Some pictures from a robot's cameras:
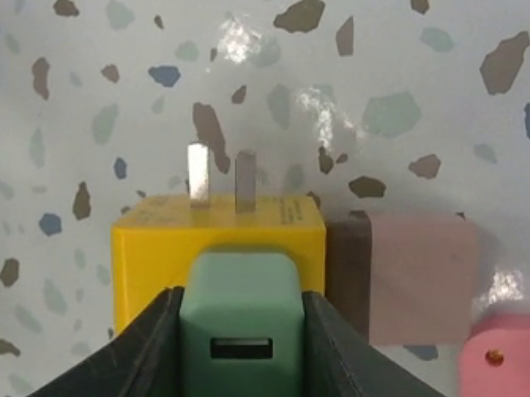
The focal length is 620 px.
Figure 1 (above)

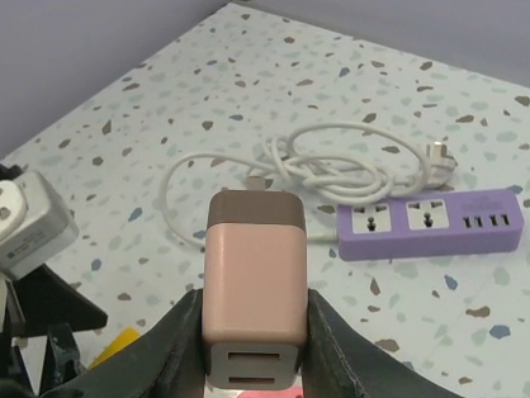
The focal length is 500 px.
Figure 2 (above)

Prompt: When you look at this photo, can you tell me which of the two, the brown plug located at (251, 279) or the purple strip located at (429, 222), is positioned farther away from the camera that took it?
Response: The purple strip.

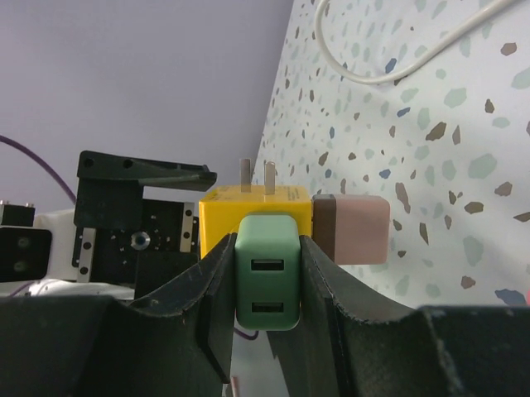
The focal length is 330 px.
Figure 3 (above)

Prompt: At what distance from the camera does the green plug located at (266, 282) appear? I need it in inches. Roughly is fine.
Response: 5 inches.

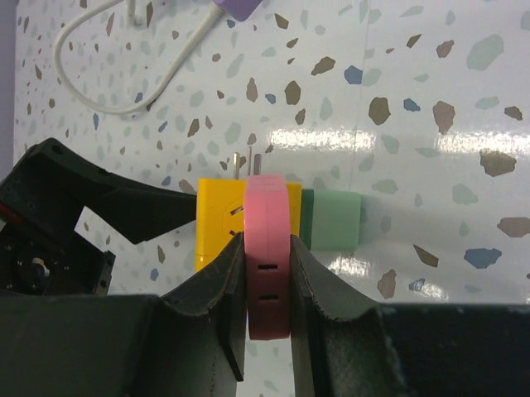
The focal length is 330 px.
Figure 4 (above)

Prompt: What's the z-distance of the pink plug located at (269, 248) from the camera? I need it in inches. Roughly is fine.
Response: 5 inches.

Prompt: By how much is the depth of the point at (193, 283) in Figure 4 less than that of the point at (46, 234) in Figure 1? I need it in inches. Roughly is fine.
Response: 9 inches.

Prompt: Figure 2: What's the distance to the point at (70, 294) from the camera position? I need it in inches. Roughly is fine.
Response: 14 inches.

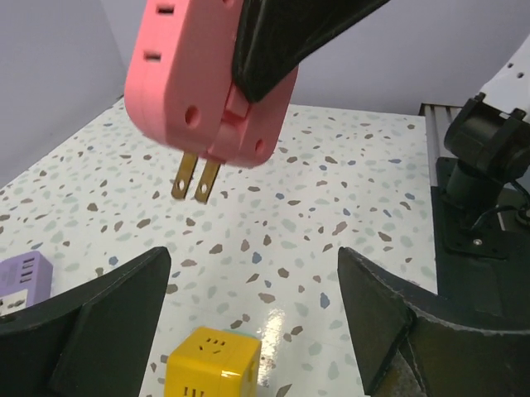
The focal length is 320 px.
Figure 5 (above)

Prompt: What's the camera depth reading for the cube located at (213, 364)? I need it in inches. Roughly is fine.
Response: 9 inches.

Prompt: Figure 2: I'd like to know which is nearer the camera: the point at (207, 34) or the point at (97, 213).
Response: The point at (97, 213).

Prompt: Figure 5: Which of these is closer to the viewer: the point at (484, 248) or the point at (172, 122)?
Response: The point at (172, 122).

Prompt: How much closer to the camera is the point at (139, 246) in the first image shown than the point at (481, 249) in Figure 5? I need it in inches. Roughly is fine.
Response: 9 inches.

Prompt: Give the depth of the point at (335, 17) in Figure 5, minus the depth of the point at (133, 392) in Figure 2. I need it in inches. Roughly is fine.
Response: 2 inches.

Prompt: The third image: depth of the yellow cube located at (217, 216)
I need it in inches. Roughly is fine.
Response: 7 inches.

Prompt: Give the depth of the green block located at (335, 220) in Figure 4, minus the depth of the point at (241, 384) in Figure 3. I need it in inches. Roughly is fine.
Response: -19 inches.

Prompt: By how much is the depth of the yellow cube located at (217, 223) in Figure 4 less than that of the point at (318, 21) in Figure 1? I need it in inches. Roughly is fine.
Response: 2 inches.

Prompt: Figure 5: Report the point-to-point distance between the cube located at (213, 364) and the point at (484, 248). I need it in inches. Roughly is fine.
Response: 14 inches.

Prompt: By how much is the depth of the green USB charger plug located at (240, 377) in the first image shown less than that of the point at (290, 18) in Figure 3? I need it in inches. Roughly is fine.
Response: 18 inches.

